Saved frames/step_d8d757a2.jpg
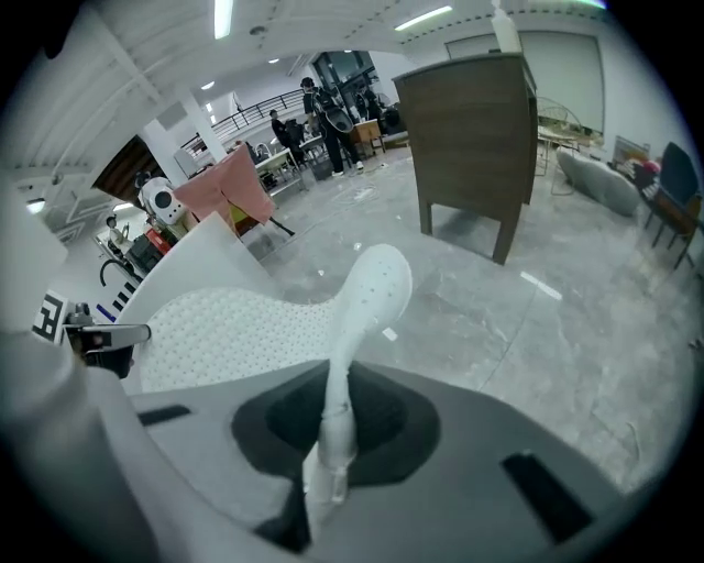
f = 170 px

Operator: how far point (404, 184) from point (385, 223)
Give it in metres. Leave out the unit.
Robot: 0.75
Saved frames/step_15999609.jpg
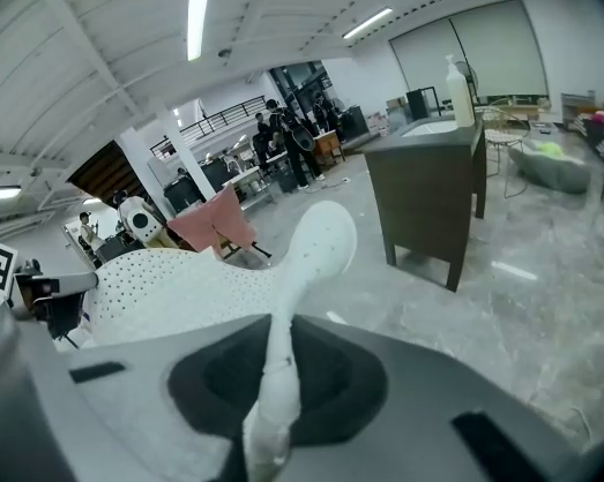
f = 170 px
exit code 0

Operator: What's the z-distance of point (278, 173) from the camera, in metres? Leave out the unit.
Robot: 3.43
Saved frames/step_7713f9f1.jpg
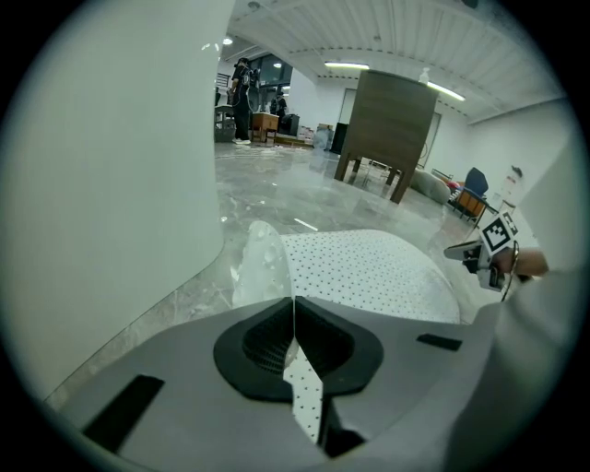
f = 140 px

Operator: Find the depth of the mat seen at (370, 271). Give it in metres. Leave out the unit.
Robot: 0.27
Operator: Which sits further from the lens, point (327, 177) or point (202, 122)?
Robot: point (327, 177)
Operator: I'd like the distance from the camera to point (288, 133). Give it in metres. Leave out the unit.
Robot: 4.55
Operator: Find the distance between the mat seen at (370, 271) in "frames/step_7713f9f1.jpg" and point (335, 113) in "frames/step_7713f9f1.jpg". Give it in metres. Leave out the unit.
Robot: 5.90
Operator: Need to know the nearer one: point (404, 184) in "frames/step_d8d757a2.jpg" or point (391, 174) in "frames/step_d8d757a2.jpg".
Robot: point (404, 184) in "frames/step_d8d757a2.jpg"
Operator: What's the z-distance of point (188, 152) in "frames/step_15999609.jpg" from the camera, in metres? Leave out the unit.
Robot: 2.31
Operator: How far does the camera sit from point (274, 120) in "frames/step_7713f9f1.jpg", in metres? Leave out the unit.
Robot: 2.99
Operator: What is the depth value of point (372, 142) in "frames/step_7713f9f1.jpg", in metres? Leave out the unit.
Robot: 0.67
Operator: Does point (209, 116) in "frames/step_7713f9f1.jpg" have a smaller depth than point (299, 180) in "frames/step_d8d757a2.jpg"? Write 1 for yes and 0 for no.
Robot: 1
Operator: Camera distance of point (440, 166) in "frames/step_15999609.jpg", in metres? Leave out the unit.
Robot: 0.51
